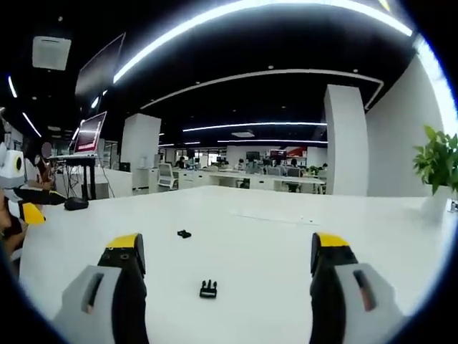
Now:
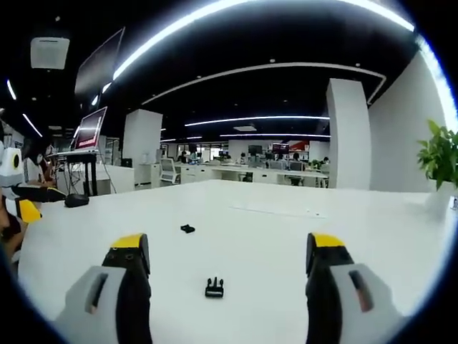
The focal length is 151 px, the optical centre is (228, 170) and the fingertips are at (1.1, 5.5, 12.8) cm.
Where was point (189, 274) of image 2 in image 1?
[185, 278]
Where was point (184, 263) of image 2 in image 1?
[180, 266]
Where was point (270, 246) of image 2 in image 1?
[265, 251]
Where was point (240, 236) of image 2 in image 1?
[235, 242]
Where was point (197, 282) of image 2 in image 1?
[192, 285]
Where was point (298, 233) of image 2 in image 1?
[293, 239]
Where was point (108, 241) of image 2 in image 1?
[105, 243]
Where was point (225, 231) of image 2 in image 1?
[220, 236]
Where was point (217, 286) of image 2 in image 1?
[211, 288]
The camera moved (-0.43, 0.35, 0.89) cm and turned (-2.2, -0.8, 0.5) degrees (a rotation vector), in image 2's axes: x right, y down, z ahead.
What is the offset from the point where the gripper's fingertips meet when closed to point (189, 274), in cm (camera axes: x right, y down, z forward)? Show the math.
Same point in image 1: (185, 278)
Lens distortion: too large to triangulate
Depth by eye: about 16.2 cm
Right of the camera: about -5.1 cm
Down from the camera: about 14.0 cm
From the fingertips = (right, down, depth) - fingertips = (-5.1, 14.0, 16.2) - (1.1, 5.5, 12.8) = (-6.2, 8.5, 3.4) cm
Between the fingers? no
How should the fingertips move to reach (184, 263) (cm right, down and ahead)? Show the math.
Same point in image 1: (180, 266)
Lens distortion: too large to triangulate
Depth by eye: about 18.5 cm
Right of the camera: about -6.4 cm
Down from the camera: about 13.7 cm
From the fingertips = (right, down, depth) - fingertips = (-6.4, 13.7, 18.5) - (1.1, 5.5, 12.8) = (-7.5, 8.2, 5.7) cm
Between the fingers? no
